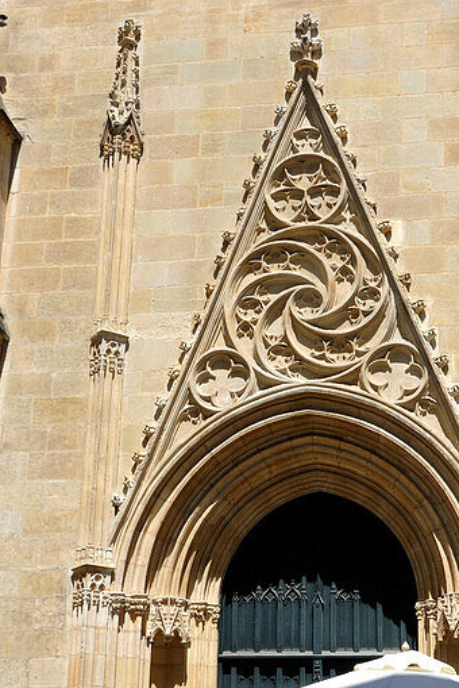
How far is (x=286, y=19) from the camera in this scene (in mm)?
13612

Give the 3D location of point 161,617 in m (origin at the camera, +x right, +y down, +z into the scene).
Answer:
(-0.62, 2.49, 11.73)

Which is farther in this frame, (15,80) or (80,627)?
(15,80)

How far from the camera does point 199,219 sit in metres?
13.0

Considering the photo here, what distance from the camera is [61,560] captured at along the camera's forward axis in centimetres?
1194

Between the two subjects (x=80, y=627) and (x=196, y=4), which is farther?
(x=196, y=4)

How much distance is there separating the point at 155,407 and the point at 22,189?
2.94 meters

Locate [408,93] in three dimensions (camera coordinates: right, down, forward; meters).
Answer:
(1.81, -2.52, 12.98)

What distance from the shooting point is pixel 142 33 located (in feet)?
45.6

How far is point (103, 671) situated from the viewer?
37.2 ft

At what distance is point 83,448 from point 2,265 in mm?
2205

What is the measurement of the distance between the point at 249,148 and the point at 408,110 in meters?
1.65

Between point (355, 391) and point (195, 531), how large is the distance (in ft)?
6.56

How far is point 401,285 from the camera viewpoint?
1213 cm

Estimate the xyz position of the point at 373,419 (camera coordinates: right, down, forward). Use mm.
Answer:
(1337, 704, 11886)

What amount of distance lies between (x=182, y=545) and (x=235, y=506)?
26.0 inches

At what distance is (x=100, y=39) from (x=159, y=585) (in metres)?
5.93

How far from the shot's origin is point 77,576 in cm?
1164

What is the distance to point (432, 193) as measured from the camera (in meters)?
12.5

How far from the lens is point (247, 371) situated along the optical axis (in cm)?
1228
